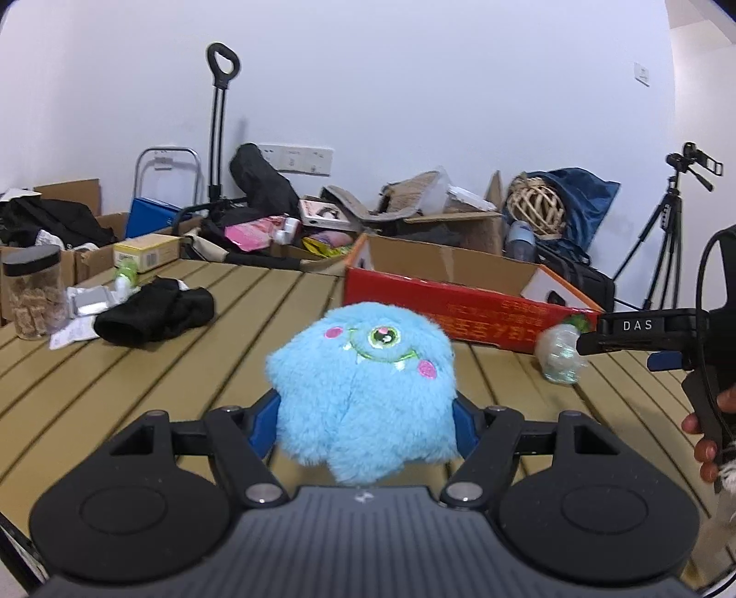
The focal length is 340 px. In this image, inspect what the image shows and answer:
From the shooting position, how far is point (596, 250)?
111.4 centimetres

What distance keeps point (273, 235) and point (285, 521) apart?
0.641 metres

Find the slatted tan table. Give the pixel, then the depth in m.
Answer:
(92, 391), 0.217 m

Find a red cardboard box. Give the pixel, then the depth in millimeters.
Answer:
(460, 313), 379 millimeters

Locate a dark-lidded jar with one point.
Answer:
[35, 295]

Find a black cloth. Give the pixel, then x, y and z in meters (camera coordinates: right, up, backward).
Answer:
(157, 313), at (-0.210, -0.005, -0.301)

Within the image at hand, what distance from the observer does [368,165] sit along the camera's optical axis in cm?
104.8

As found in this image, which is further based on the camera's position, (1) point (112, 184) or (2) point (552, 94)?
(1) point (112, 184)

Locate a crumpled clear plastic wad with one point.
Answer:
(559,354)

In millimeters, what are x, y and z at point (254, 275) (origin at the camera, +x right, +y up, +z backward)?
(-182, 54, -539)

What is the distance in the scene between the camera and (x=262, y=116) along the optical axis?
98.7 cm

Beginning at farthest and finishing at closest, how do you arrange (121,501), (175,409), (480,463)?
1. (175,409)
2. (480,463)
3. (121,501)

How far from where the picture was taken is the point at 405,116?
38.55 inches

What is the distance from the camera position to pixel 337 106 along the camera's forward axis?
0.973m

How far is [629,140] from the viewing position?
3.062ft

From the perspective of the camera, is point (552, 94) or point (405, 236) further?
point (552, 94)

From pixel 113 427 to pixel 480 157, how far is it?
1.159 meters

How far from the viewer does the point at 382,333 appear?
14.4cm

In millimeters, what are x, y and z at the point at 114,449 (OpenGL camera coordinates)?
(-64, -36, -65)

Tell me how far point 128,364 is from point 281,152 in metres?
0.960

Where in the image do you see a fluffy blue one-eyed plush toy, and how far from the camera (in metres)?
[364,391], 0.126 metres

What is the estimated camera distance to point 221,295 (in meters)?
0.446

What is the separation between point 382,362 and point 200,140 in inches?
48.01
